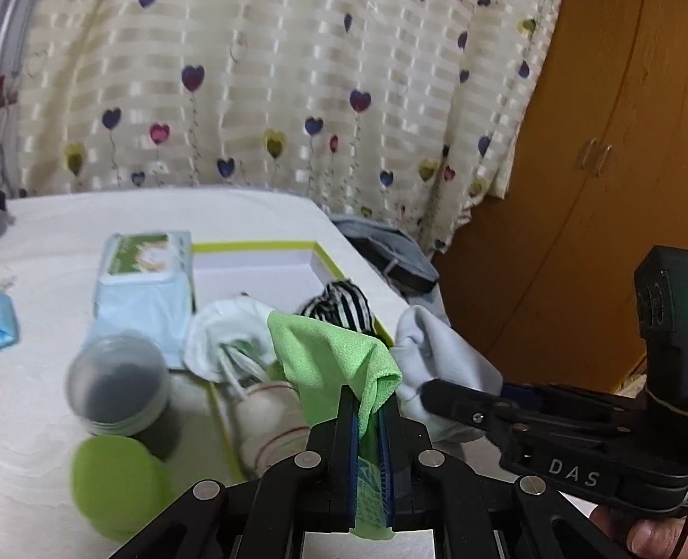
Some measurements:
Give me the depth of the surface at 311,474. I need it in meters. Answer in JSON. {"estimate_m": 0.069}
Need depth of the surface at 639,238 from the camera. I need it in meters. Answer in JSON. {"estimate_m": 0.563}
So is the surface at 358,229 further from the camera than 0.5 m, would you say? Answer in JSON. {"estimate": true}
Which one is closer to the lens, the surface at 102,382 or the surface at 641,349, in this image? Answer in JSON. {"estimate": "surface at 102,382"}
